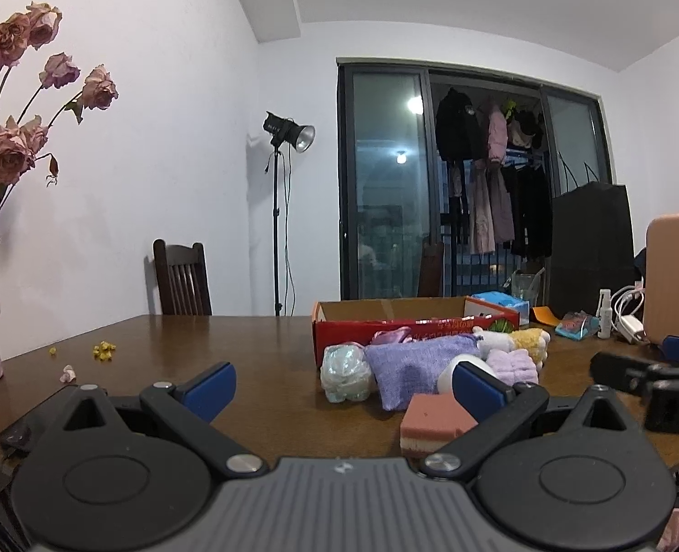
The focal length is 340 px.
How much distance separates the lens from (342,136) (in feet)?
7.13

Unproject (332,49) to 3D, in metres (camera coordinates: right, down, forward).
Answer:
(-0.058, -1.642, 2.078)

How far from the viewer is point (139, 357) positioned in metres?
0.51

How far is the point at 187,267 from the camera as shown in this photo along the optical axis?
1.20 metres

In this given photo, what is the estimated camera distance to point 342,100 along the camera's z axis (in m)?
2.16

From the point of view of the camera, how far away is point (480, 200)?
3.17m

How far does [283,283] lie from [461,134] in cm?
196.0

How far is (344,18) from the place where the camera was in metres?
2.04

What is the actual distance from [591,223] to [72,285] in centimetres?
118.6

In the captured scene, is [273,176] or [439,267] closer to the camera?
[439,267]

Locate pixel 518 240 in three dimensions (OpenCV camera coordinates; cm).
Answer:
(188.5, -38.5, 323.6)

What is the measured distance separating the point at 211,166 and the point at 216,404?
159.7 cm

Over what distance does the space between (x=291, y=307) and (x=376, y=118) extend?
1.43 metres

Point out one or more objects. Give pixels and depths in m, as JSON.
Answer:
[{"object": "pink layered sponge", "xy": [433, 421], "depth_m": 0.248}, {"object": "red cardboard box", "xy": [347, 330], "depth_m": 0.475}, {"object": "lilac rolled towel", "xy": [513, 364], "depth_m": 0.335}, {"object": "chair", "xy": [183, 278], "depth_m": 1.153}, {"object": "purple knitted cloth", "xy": [411, 369], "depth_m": 0.340}]

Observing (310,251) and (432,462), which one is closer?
(432,462)

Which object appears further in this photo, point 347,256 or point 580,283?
point 347,256

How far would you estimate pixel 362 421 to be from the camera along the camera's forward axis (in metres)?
0.32

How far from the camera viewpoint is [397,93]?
2.19 meters
